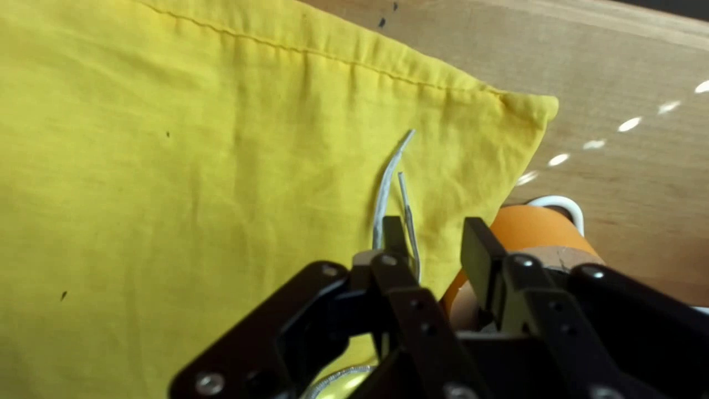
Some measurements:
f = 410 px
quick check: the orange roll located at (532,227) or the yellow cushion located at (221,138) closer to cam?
the yellow cushion
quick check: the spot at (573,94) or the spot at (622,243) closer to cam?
the spot at (573,94)
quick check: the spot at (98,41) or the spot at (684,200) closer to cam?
the spot at (98,41)
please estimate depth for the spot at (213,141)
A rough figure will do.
~22 centimeters
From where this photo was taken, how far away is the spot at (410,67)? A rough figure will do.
~24 centimeters
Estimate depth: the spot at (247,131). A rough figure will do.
~22 centimeters
